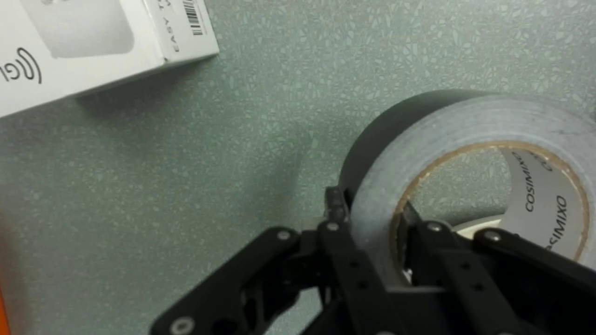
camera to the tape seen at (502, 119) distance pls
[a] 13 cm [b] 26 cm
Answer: a
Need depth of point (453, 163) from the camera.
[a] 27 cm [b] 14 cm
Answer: a
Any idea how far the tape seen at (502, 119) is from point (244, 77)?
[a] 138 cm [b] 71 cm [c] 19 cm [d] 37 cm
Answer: c
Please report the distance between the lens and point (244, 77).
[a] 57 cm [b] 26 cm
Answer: b
